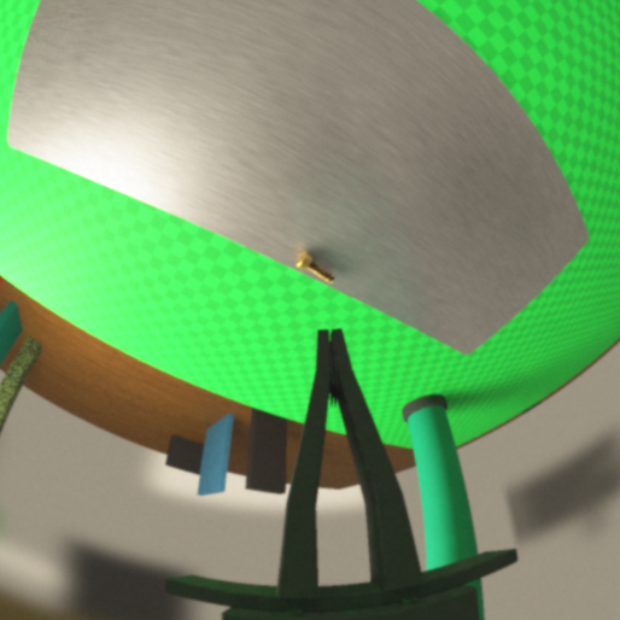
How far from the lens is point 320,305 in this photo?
305 millimetres

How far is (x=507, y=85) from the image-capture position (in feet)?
0.459

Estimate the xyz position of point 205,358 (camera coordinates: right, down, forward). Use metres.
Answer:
(-0.145, 0.069, 0.368)

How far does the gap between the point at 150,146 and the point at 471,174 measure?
0.278m

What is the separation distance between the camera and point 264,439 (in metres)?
2.095

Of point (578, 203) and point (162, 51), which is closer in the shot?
point (162, 51)

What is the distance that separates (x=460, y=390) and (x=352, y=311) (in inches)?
12.50

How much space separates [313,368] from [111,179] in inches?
13.18

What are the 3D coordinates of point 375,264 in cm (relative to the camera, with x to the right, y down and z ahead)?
(6.5, -4.4, 26.9)

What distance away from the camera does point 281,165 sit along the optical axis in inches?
7.89

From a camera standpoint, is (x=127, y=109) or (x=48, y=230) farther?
(x=48, y=230)

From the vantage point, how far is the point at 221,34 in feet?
0.401

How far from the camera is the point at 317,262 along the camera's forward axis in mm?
265

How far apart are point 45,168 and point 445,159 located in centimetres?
38.5

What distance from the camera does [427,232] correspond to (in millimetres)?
244

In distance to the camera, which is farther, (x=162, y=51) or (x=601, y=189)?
(x=601, y=189)

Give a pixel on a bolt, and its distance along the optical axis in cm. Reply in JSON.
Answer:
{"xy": [305, 262], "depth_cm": 24.8}

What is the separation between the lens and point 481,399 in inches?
20.03
